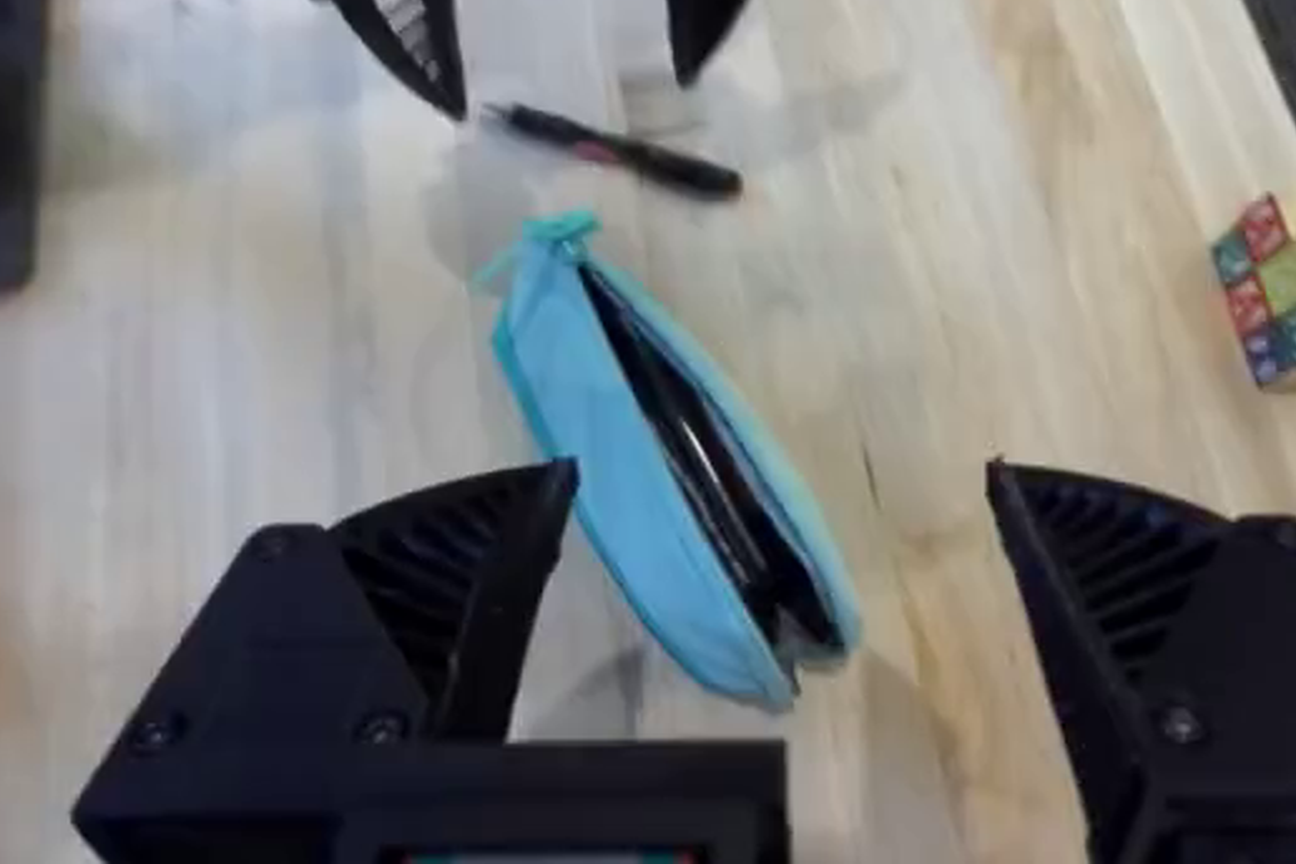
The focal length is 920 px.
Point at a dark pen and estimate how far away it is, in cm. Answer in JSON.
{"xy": [671, 169], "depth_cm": 49.2}
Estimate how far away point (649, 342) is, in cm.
36.7
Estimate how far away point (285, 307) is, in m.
0.448
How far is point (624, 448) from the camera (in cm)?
36.9
